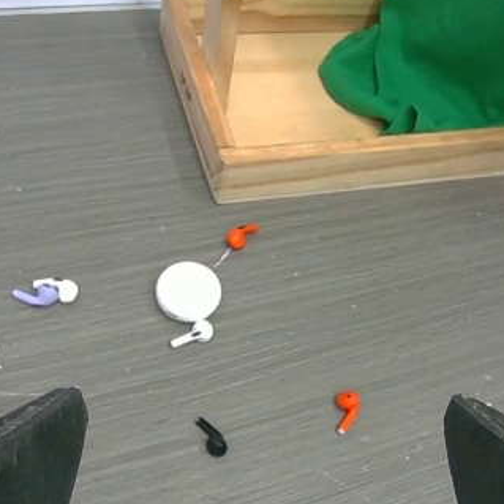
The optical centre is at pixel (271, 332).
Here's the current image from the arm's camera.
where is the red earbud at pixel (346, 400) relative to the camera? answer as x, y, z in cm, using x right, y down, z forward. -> (5.5, 4.9, 45.5)
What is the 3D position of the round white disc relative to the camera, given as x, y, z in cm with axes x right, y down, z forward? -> (-6.2, -3.2, 46.7)
